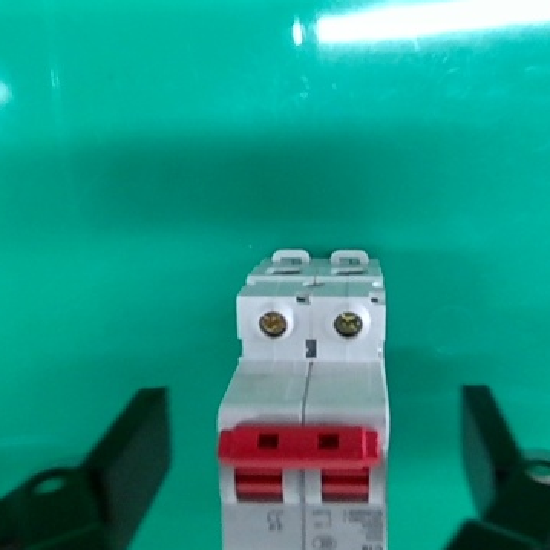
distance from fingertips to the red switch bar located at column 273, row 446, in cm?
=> The red switch bar located at column 273, row 446 is 4.2 centimeters away.
